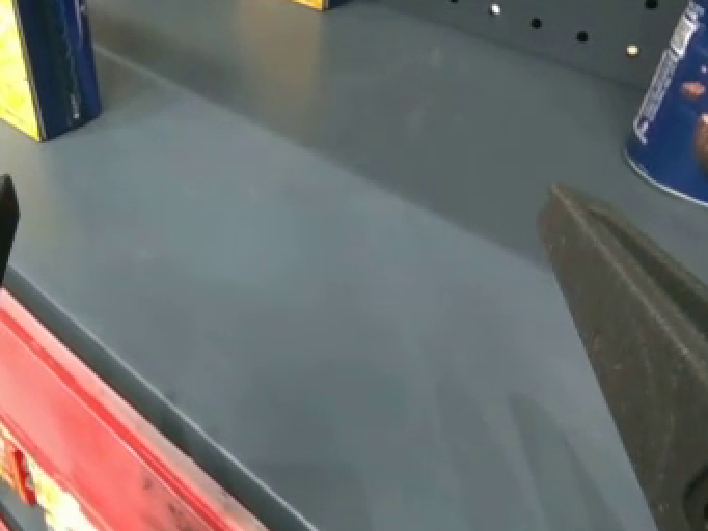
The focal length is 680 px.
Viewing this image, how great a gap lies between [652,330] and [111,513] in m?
0.17

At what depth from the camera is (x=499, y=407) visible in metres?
0.22

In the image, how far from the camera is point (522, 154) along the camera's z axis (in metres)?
0.32

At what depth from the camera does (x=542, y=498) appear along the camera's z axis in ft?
0.66

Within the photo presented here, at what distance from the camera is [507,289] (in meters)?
0.26

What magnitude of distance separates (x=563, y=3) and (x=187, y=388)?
29.1cm

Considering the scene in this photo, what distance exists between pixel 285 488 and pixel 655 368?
11.2 cm

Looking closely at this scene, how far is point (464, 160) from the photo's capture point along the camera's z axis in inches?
12.17

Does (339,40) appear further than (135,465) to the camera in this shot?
Yes

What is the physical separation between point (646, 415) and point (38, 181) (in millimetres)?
237

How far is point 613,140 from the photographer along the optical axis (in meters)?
0.34

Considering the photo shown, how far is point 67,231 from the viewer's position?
0.793 feet

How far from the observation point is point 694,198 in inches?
12.31

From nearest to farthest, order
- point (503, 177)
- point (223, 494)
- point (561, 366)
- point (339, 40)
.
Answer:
1. point (223, 494)
2. point (561, 366)
3. point (503, 177)
4. point (339, 40)

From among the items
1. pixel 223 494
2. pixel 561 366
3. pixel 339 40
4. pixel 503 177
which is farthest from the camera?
pixel 339 40

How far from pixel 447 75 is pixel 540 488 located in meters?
0.23

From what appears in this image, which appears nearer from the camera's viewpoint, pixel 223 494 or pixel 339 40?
pixel 223 494

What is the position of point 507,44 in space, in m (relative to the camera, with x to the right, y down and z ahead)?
(0.085, -0.126, 0.397)

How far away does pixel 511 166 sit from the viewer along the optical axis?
312 mm

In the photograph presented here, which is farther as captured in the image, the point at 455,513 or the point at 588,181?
the point at 588,181

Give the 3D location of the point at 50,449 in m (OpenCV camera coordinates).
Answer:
(-0.103, 0.063, 0.221)

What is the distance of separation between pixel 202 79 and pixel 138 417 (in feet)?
0.65

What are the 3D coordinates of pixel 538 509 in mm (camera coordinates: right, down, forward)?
(48, 65, 198)
